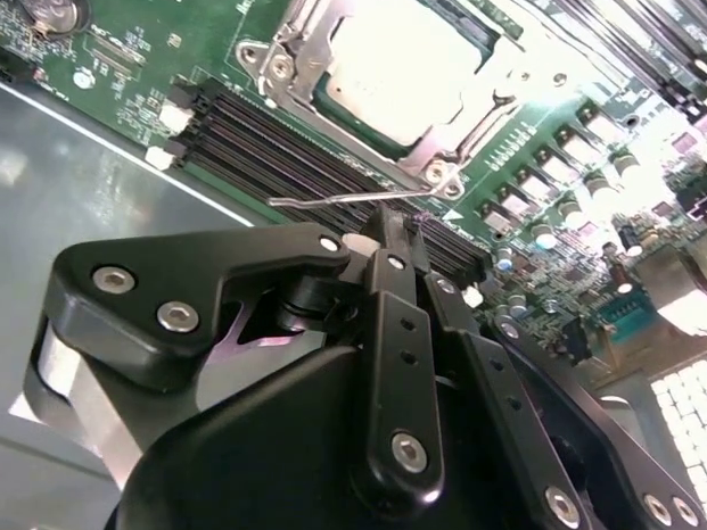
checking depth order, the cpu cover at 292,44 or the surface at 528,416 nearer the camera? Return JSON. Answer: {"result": "surface at 528,416"}
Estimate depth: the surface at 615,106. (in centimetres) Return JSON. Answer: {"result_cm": 15.6}
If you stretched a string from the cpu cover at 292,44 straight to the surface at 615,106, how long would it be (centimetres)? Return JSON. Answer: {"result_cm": 11.5}
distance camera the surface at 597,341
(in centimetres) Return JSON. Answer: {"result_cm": 21.6}
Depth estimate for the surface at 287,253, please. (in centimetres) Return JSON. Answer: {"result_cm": 10.1}
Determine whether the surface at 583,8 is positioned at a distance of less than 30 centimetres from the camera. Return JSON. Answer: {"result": true}
